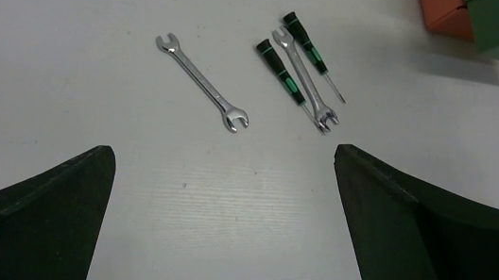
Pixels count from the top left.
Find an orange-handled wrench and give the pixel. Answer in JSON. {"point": null}
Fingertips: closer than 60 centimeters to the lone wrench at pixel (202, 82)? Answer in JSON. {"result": true}
